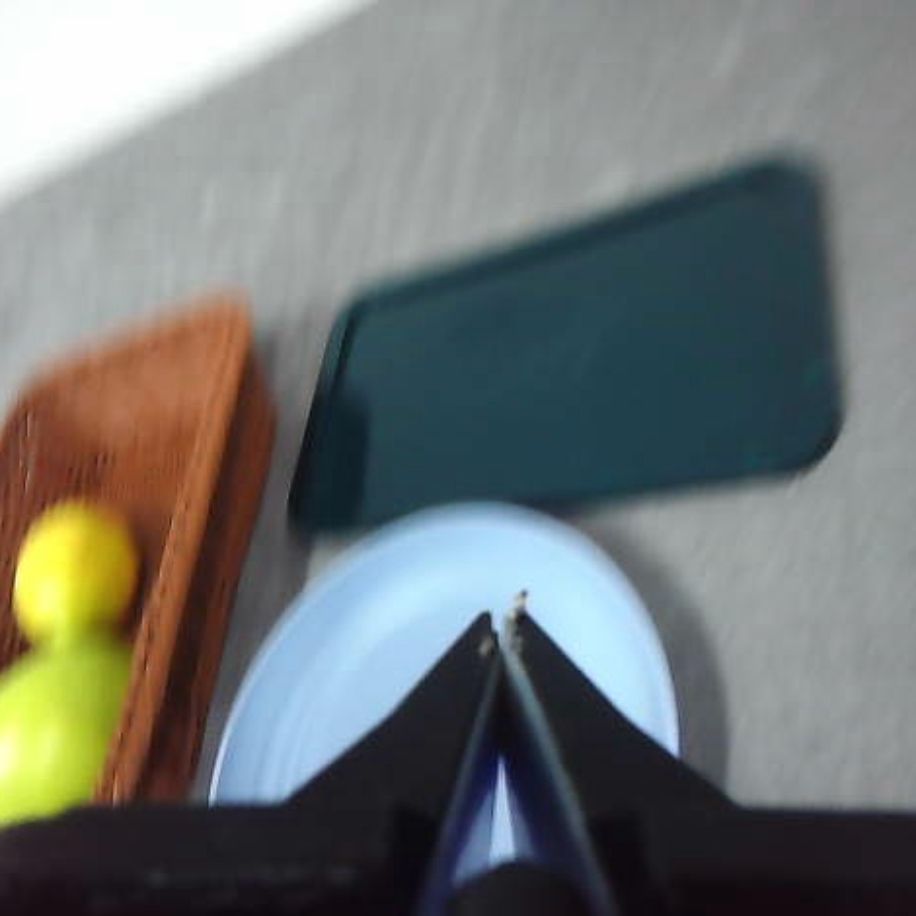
1. Is the plate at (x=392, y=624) located on the left relative to the gripper in this image?
yes
2. Is the lemon less than 29cm away from the gripper tips or not?
no
3. Is the plate beyond where the jaws end up after a 50cm advance along their pointing direction?
no
